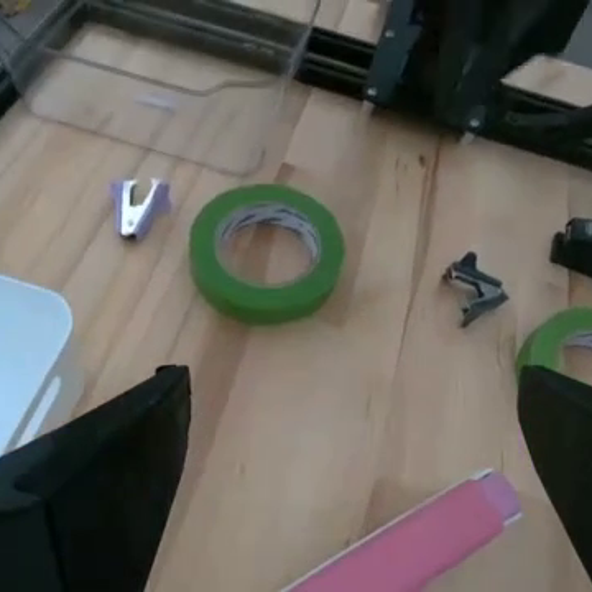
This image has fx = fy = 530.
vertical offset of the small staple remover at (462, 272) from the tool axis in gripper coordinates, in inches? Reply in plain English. For the arm to point straight at the small staple remover at (462, 272), its up/down shift in gripper coordinates is 2.8 in down.
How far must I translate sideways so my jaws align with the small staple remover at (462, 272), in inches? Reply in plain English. The side-to-side move that centers the gripper on the small staple remover at (462, 272) is 4.4 in right.
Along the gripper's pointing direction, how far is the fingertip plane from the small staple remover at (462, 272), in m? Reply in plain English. Measured along the approach axis, the fingertips are short of the small staple remover at (462, 272) by 0.321 m.
